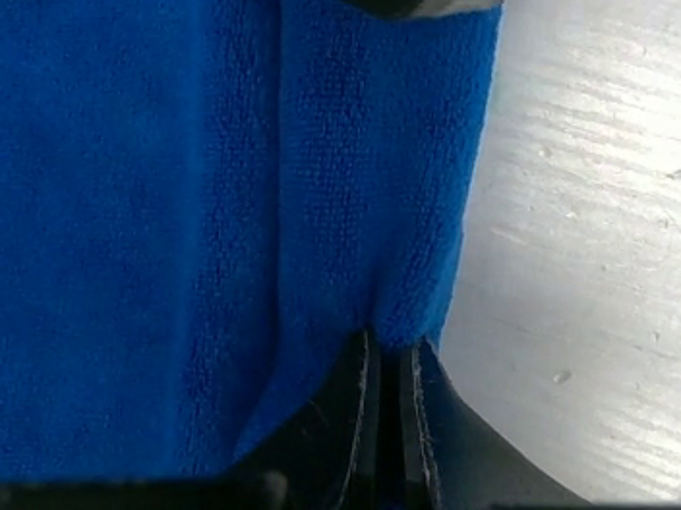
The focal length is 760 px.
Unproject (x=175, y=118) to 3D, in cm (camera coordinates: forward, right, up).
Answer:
(16.3, -3.4, 2.9)

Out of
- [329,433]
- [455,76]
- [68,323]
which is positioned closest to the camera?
[329,433]

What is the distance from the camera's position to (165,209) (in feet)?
0.543

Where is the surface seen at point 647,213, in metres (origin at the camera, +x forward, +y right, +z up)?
(0.150, 0.062, 0.008)

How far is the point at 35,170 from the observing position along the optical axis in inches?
6.73

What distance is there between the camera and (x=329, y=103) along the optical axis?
0.484 feet

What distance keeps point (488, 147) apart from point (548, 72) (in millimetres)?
20

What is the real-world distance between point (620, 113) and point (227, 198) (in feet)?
0.269

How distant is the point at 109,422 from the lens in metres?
0.172

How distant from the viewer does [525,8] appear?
6.09 inches

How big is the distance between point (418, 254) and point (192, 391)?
0.193 feet

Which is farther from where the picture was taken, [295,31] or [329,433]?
[295,31]

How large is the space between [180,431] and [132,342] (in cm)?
2.2

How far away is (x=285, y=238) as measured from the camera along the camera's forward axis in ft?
0.514

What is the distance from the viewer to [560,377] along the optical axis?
0.155 m

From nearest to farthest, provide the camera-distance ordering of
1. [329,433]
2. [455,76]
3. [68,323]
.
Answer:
[329,433] < [455,76] < [68,323]

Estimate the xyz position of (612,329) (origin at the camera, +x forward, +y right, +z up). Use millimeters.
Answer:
(153, 56, -15)

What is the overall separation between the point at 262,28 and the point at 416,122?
39 mm

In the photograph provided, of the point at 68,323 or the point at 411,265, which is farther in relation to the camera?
the point at 68,323

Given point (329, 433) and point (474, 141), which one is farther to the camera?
point (474, 141)

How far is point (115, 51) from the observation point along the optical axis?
0.165m

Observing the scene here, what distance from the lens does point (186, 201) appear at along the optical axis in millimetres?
163

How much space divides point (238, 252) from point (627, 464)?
9.2 cm
